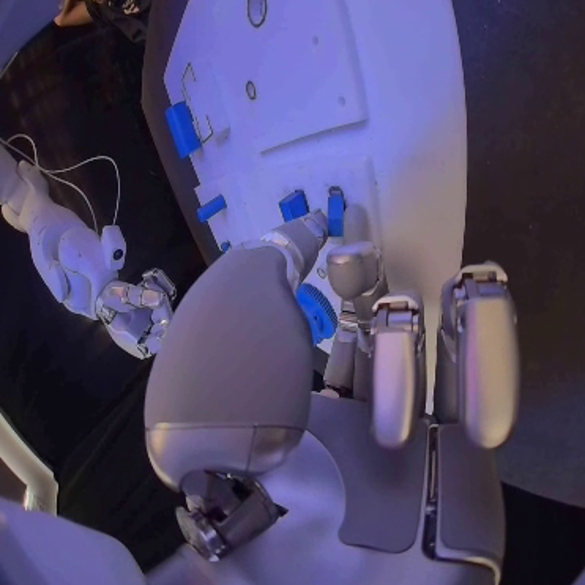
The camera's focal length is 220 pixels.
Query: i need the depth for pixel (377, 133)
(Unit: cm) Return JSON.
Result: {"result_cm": 10}
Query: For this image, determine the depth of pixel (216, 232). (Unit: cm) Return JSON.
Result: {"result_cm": 35}
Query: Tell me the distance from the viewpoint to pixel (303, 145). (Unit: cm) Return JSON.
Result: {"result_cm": 14}
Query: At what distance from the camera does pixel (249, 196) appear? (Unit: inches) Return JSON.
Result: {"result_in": 9}
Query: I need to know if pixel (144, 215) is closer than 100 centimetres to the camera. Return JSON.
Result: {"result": true}
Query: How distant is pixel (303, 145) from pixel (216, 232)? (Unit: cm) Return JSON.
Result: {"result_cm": 25}
